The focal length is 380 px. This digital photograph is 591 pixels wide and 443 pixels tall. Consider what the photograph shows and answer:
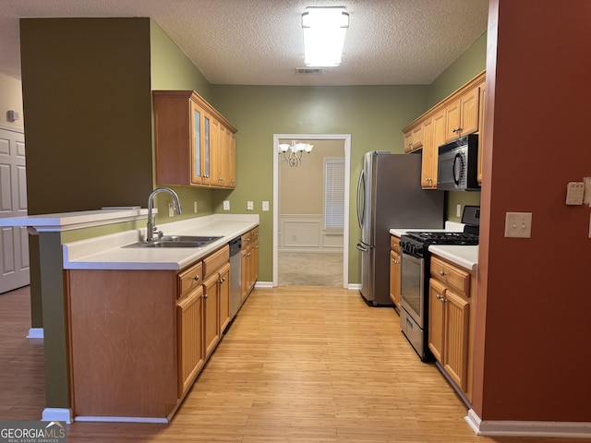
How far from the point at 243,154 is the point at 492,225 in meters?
3.64

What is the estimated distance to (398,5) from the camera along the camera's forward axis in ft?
9.25

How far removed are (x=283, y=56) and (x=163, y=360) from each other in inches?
123

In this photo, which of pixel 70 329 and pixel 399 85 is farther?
pixel 399 85

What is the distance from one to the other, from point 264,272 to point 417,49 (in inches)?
126

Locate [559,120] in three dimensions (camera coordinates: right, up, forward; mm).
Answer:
(1301, 499, 1852)

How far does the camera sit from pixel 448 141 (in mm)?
3297

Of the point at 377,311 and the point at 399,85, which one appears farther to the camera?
the point at 399,85

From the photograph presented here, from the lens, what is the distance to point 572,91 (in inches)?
72.4

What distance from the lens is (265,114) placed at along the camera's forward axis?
4.93m

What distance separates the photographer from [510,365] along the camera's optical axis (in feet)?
6.43

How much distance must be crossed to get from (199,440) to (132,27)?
3012 millimetres

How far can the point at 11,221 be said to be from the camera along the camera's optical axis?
6.14ft

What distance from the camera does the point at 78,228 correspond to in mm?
2078

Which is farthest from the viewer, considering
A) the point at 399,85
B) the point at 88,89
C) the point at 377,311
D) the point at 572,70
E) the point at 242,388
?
the point at 399,85

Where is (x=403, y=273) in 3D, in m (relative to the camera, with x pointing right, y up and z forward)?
(0.96, -0.46, 3.34)

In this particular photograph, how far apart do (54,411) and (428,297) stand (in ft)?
8.07

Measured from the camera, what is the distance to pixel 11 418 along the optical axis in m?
2.08

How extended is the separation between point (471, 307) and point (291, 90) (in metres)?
3.67

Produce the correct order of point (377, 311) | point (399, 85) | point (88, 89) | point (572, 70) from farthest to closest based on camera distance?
point (399, 85), point (377, 311), point (88, 89), point (572, 70)

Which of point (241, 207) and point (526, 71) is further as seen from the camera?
point (241, 207)

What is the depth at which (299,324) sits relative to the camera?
3.62 m

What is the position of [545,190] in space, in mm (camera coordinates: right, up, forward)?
(1251, 155, 1878)
